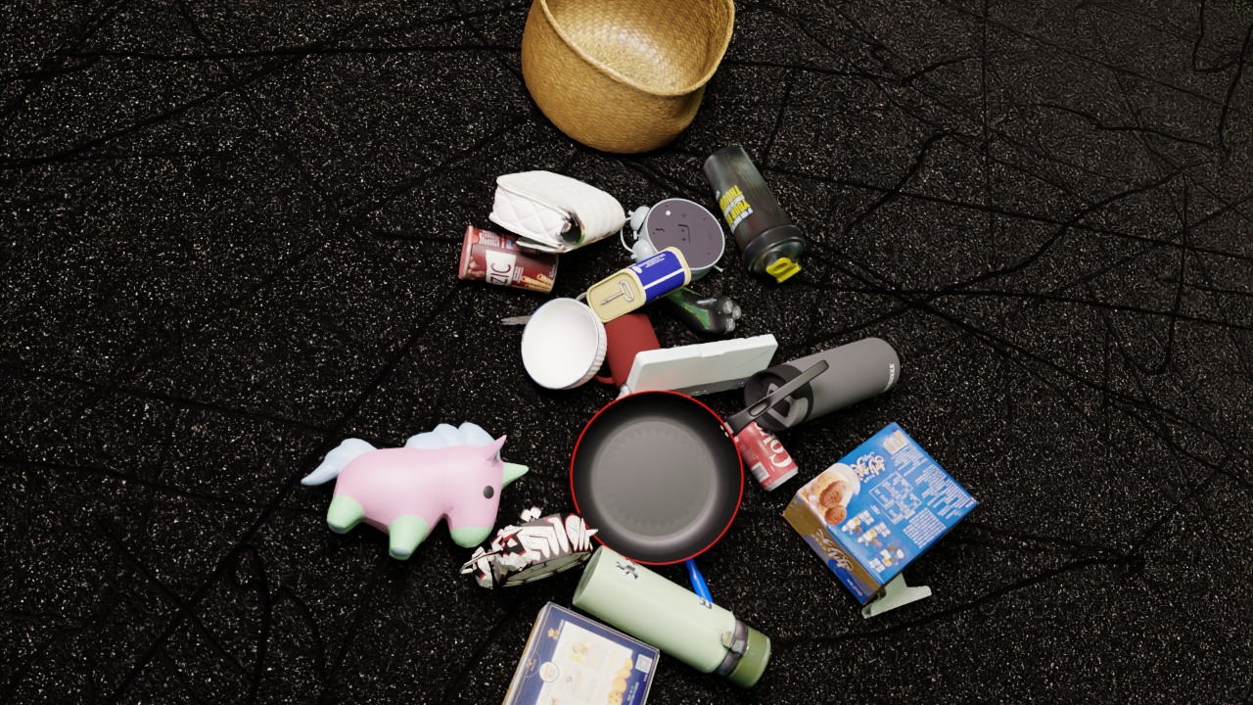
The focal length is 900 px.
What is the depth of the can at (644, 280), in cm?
120.5
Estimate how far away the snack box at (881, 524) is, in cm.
118.8
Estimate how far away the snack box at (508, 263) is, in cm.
119.8
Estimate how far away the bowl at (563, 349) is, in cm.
116.0
